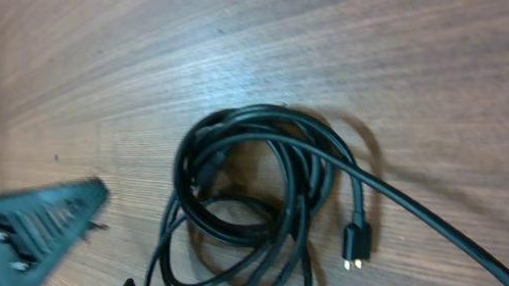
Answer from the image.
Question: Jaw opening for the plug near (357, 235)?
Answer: My estimate is 1.5 centimeters.

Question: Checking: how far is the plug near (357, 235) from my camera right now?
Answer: 18.6 centimeters, roughly.

